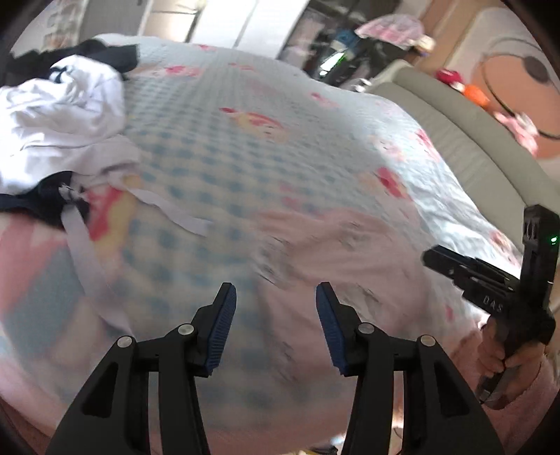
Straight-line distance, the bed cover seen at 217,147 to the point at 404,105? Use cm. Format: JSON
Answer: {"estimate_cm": 125.3}
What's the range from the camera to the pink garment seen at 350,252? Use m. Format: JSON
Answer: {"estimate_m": 0.212}
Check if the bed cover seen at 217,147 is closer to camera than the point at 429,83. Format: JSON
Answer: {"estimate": true}
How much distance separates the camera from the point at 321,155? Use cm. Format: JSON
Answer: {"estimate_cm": 38.3}
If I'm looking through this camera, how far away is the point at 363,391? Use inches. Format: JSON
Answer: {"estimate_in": 1.7}
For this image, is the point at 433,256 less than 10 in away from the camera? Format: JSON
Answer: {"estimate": true}
